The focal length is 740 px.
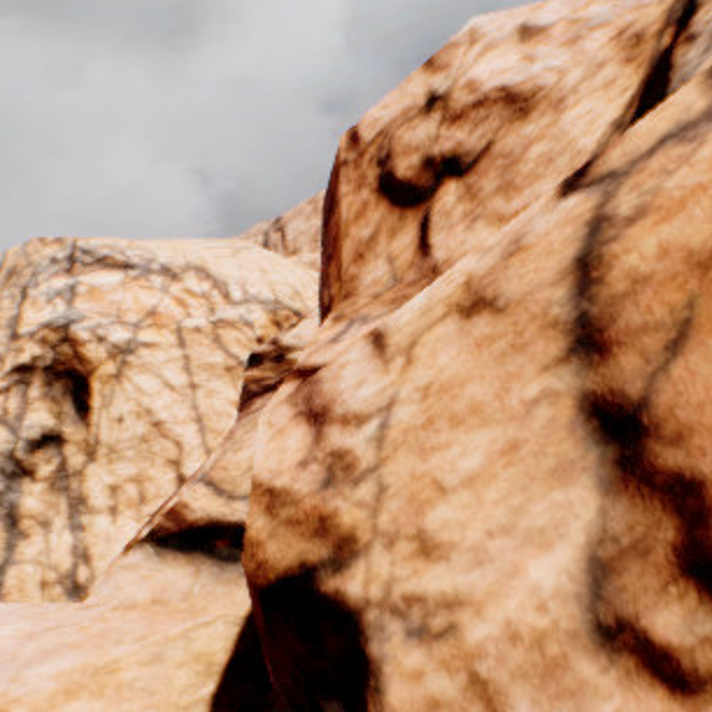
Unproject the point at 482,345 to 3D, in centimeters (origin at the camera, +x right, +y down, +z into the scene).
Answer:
(67, -5, 385)

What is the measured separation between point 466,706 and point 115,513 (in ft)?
53.8

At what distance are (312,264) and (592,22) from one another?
34.4 m

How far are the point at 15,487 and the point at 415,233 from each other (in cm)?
1507

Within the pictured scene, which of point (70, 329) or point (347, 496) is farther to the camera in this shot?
point (70, 329)

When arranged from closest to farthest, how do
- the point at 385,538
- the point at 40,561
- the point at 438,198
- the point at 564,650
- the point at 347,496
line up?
the point at 564,650 < the point at 385,538 < the point at 347,496 < the point at 438,198 < the point at 40,561

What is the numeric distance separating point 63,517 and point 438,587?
16792mm

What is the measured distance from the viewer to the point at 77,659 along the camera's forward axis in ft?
22.9

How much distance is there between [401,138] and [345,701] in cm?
537

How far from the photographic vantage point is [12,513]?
18.0 m

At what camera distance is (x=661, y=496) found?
9.57 feet

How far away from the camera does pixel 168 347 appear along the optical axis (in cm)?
1963

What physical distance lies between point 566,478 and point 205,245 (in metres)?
21.4

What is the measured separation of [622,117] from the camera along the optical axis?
4.93m

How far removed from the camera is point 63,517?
18217 millimetres

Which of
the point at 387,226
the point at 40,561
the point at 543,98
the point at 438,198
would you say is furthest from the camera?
the point at 40,561

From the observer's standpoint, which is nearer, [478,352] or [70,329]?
[478,352]

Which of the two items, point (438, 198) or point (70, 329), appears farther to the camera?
point (70, 329)

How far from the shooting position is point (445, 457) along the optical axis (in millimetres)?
3640

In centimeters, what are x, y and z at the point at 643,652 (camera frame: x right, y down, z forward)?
(112, 116, 272)

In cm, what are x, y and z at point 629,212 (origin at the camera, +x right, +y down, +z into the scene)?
(136, -70, 365)

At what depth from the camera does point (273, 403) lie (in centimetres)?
536

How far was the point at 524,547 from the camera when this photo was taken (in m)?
3.17
